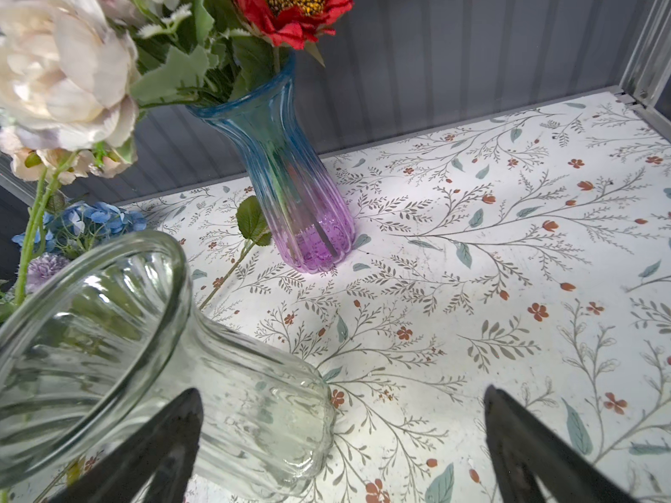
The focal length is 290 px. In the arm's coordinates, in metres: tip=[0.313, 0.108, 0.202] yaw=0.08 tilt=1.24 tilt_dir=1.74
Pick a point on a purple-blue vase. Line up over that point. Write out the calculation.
Purple-blue vase: at (292, 192)
Going straight down, the gripper lands at: (406, 477)
Offset right in the picture ≈ -0.070 m
Offset up in the picture ≈ 0.212 m
Picture right, in the arm's axes = (cos(yaw), sin(yaw)) = (cos(0.08), sin(0.08)) = (0.997, 0.080)
Picture up, in the arm's axes = (-sin(yaw), cos(yaw)) = (-0.080, 0.997)
Move = offset right × picture right + offset up × picture up = -0.070 × (0.997, 0.080) + 0.212 × (-0.080, 0.997) = (-0.087, 0.206) m
Goal = tip + move = (0.313, 0.108) + (-0.087, 0.206) = (0.226, 0.314) m
Distance to move = √((-0.087)² + 0.206²) = 0.224 m
Lined up already (within 0.02 m)? 0.224 ≥ 0.02, so no
